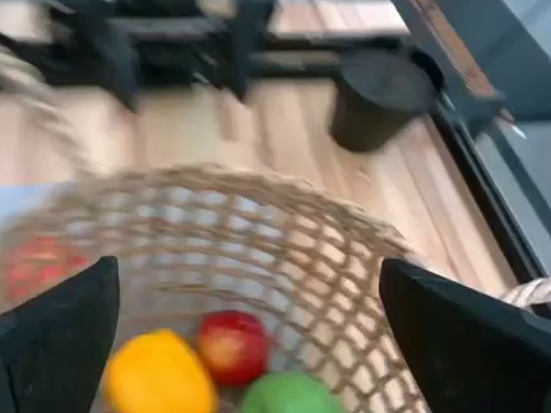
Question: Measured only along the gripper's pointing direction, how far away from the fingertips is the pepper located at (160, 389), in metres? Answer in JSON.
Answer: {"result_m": 0.124}

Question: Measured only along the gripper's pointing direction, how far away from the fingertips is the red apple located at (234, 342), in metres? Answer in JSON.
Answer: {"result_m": 0.159}

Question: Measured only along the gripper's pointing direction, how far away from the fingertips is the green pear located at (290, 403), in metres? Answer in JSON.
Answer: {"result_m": 0.118}

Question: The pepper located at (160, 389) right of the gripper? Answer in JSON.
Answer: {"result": false}

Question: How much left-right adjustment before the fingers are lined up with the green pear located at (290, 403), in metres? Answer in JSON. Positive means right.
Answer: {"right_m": 0.039}

